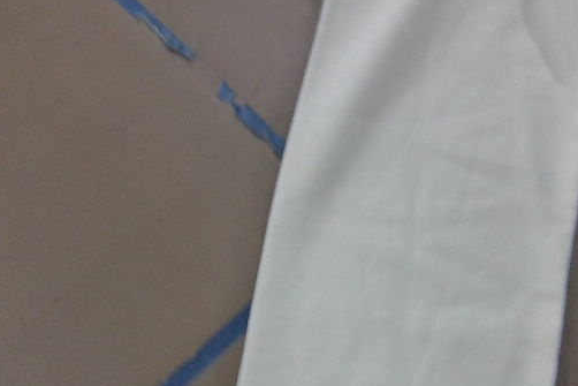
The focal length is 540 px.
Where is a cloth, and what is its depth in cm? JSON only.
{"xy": [397, 375], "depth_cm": 24.3}
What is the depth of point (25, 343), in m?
0.273
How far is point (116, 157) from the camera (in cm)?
30.0
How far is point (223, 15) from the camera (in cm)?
31.7
